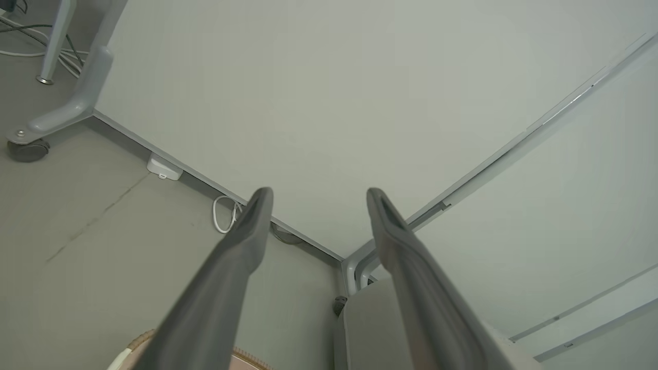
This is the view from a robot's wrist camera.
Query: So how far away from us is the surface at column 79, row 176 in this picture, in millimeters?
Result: 576 millimeters
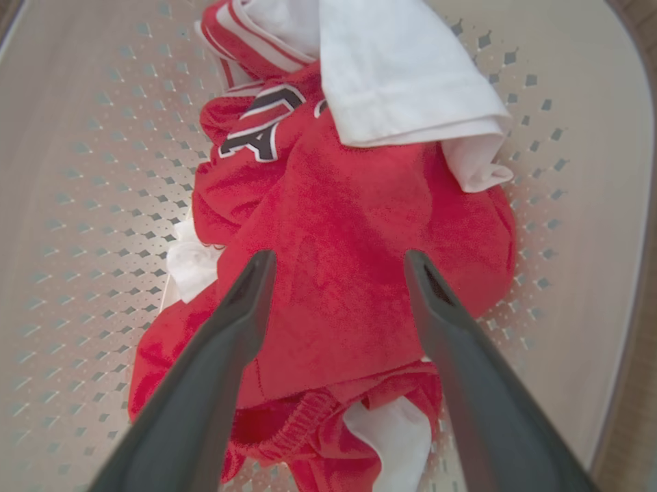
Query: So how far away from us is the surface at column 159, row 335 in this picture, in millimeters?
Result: 226 millimeters
